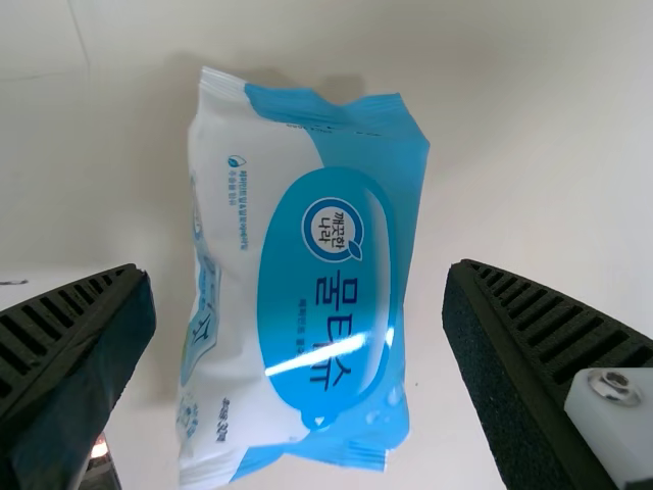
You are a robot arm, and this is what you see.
- direct distance the surface at (555, 39)–the surface at (430, 34) (centimeters): 7.1
- line length the surface at (401, 107) to the surface at (529, 164) (centimeters): 9.9
- est. distance the surface at (283, 184) to the surface at (454, 64) (centimeters): 11.9
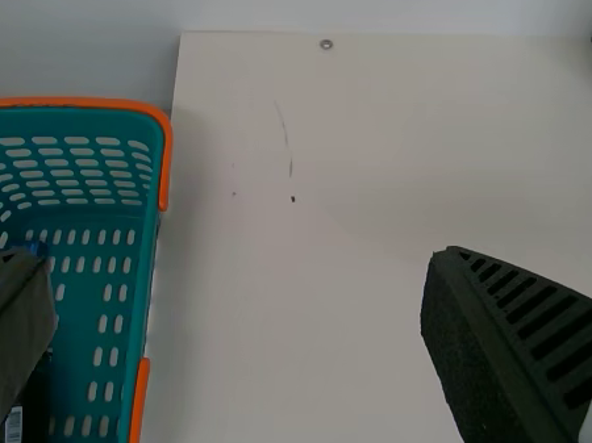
- direct distance the surface at (396, 391)–the surface at (376, 410) (centimeters): 2.3
- line length the surface at (209, 143) to the surface at (144, 71) (centimeters): 19.3
- est. distance the surface at (263, 362) to the surface at (247, 334) (centimeters): 2.7
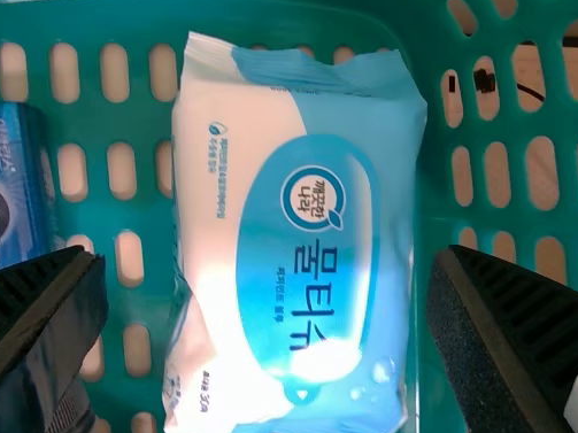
- direct distance the surface at (190, 310)–the surface at (285, 374) (centimeters): 3.7
- line length the surface at (440, 225) to the surface at (285, 285) (centimeters): 8.0
- est. distance the surface at (408, 182) to the surface at (155, 252) (centimeters): 10.2
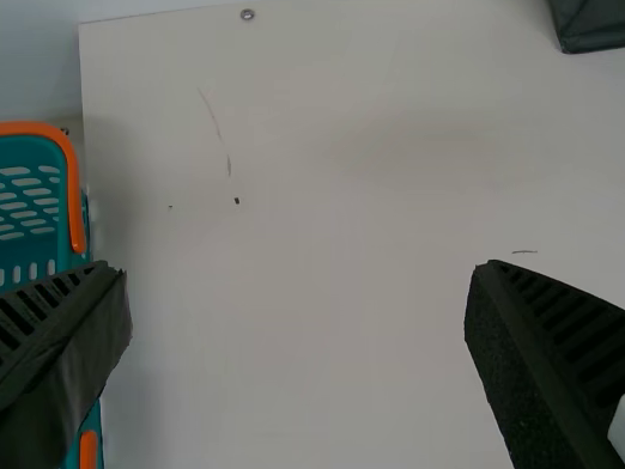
- direct distance the surface at (254, 242)–the surface at (453, 414) (centimeters): 21.2
- line length the surface at (296, 456) to the surface at (578, 220) (centimeters): 31.4
- est. distance the surface at (493, 2) to the surface at (357, 421) (centimeters): 44.5
